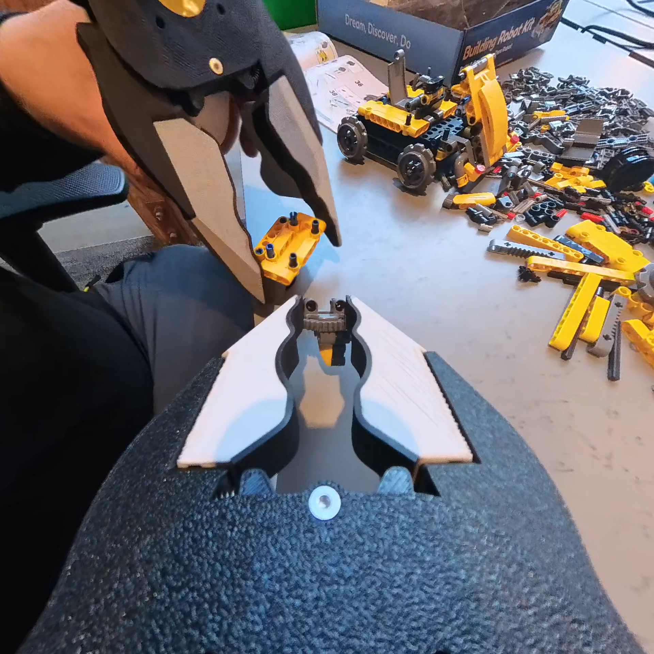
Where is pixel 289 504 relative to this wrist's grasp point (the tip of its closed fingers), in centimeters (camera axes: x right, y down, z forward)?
(-0.7, 4.7, -10.1)

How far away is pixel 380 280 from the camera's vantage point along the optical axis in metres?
0.220

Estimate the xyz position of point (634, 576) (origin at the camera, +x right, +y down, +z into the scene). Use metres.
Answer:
(0.142, 0.115, 0.127)

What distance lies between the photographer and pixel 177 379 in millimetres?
280

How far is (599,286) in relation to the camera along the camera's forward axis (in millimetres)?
200

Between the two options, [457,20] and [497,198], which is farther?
[457,20]

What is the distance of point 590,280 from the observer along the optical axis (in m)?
0.197

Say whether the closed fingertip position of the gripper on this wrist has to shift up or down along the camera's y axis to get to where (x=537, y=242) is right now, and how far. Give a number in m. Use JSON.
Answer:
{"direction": "up", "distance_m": 0.055}

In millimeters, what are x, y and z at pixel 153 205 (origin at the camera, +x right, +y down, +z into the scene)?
(-663, -464, 1049)

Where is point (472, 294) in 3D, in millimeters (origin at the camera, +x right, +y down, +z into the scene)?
(111, -25, 209)

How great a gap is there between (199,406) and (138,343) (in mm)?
293

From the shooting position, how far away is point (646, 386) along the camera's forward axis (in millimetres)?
169

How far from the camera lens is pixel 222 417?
0.072 m

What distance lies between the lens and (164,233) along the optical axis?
1146 millimetres

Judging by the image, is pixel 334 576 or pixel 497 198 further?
pixel 497 198

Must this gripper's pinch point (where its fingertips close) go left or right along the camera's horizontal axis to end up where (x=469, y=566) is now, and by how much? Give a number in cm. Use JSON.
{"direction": "right", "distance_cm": 2.3}

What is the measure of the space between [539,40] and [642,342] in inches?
20.27

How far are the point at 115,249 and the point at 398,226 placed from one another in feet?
4.691

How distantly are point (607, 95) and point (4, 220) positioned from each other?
73.0cm

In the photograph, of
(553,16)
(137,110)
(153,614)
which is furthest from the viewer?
(553,16)

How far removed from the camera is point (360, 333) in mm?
105

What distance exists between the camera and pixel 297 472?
0.155 m

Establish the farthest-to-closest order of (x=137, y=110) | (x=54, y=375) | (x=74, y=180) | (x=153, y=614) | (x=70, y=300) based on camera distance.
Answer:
1. (x=74, y=180)
2. (x=70, y=300)
3. (x=54, y=375)
4. (x=137, y=110)
5. (x=153, y=614)

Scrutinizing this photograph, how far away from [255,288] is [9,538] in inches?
7.85

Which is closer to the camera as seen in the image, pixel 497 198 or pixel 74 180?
pixel 497 198

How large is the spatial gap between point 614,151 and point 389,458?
1.354 ft

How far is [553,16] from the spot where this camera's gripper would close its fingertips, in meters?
0.592
